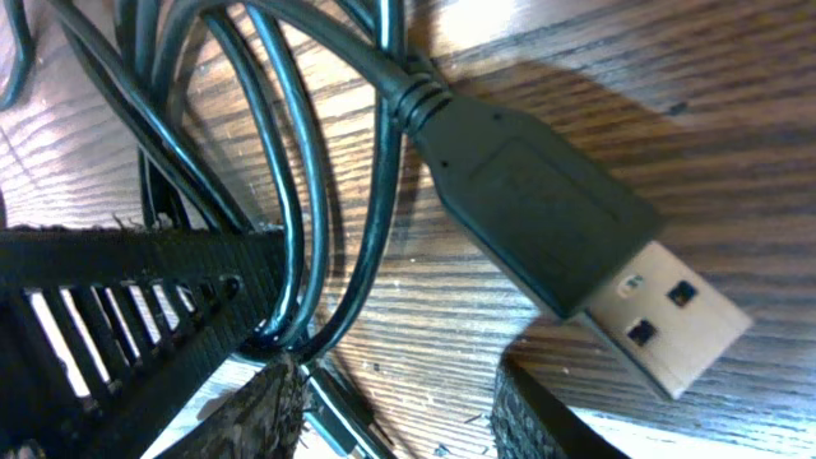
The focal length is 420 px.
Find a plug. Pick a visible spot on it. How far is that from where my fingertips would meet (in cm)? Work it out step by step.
Where the fingertips would meet: pixel (403, 379), depth: about 9.5 cm
Plug: pixel (559, 223), depth: about 5.7 cm
Ahead = object depth - fingertip depth = 5.7 - 9.5 = -3.8 cm
Right of the fingertips: about 2.2 cm
Down from the fingertips: about -3.5 cm
Straight-line distance = sqrt(ahead^2 + right^2 + down^2) = sqrt((-3.8)^2 + 2.2^2 + (-3.5)^2) = 5.6 cm
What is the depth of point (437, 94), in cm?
6.6
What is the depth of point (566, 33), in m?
0.061
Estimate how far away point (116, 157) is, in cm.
14.7
